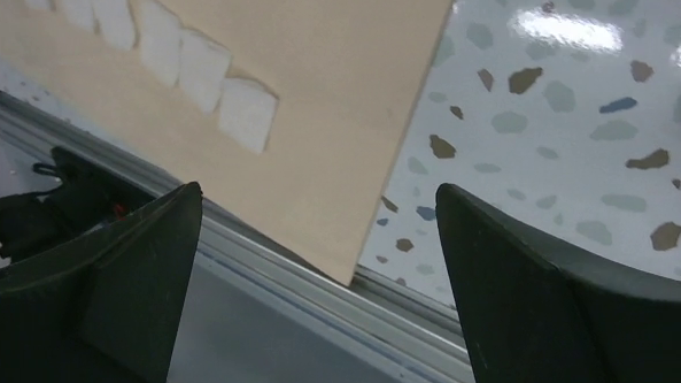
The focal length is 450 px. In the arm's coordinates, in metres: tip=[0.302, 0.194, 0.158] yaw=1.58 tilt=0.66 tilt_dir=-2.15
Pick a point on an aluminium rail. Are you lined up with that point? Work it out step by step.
Aluminium rail: at (303, 273)
Where the gripper would land if lowered straight down: (460, 59)
Error right in the image ≈ -0.119 m
Error up in the image ≈ -0.244 m
Image right, in the arm's axes = (cos(yaw), sin(yaw)) = (cos(1.58), sin(1.58)) = (-0.009, 1.000)
Image up, in the arm's axes = (-sin(yaw), cos(yaw)) = (-1.000, -0.009)
Move = error right × image right + error up × image up = -0.119 × (-0.009, 1.000) + (-0.244) × (-1.000, -0.009) = (0.245, -0.117) m
New position = tip + move = (0.302, 0.194) + (0.245, -0.117) = (0.547, 0.077) m
Distance to move = √(0.245² + (-0.117)²) = 0.272 m
Lined up (within 0.02 m)? 0.272 ≥ 0.02, so no
